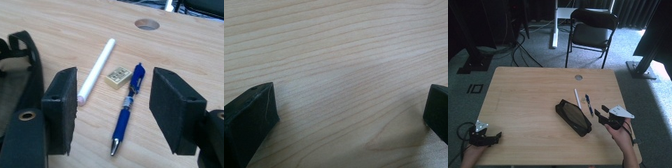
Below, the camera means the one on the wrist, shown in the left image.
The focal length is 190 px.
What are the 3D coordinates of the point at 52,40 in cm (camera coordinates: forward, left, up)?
(33.8, 10.6, 7.8)

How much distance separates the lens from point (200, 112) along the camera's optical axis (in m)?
0.076

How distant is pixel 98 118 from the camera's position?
8.94 inches

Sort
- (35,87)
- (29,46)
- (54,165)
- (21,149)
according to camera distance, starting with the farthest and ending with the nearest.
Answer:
(29,46), (54,165), (35,87), (21,149)

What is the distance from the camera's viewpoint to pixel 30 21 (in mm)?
387

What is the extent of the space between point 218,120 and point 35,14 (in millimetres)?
429

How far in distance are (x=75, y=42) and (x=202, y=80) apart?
0.693ft

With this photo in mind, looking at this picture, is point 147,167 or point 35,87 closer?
point 35,87

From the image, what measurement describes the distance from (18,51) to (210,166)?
257 mm

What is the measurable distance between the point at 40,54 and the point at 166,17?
0.911 ft

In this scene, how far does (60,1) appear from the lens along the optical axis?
18.33 inches

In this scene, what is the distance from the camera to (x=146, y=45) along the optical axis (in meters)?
0.342

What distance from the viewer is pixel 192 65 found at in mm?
308

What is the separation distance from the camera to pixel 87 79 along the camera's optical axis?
0.842 feet

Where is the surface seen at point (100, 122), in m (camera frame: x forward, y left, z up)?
(0.223, 0.014, -0.044)

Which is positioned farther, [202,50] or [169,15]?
[169,15]

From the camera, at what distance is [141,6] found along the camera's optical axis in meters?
0.459

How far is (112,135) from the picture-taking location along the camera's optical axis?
0.206m

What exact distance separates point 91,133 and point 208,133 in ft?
0.515

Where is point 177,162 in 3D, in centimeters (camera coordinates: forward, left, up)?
(19.8, -6.4, -7.6)

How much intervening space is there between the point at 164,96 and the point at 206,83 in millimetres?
219

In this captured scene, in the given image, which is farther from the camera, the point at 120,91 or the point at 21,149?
the point at 120,91

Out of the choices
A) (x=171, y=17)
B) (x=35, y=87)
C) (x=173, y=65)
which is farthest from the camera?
(x=171, y=17)
